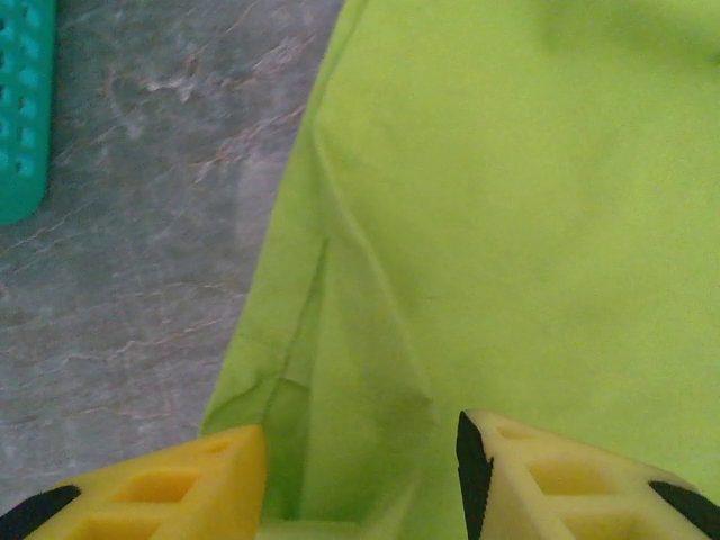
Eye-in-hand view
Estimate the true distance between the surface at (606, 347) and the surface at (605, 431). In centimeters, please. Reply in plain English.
The direct distance between the surface at (606, 347) and the surface at (605, 431) works out to 3.0 cm.

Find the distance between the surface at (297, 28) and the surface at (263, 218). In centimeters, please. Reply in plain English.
The surface at (297, 28) and the surface at (263, 218) are 7.2 cm apart.

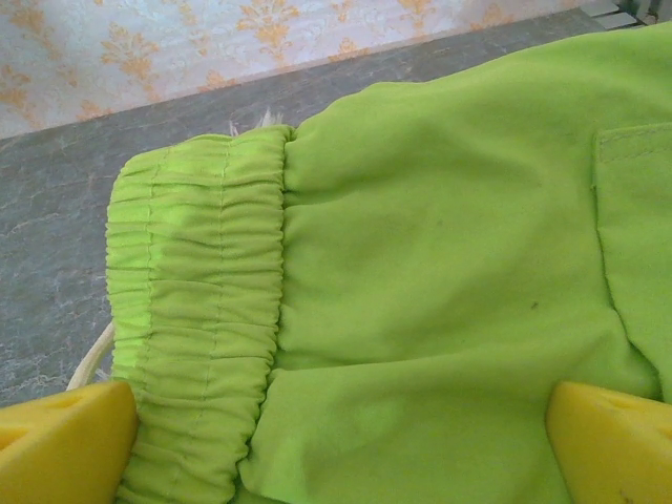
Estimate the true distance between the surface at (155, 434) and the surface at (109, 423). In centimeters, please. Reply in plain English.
The direct distance between the surface at (155, 434) and the surface at (109, 423) works out to 1.0 cm.

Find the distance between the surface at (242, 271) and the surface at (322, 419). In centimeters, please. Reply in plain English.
The surface at (242, 271) and the surface at (322, 419) are 3.8 cm apart.

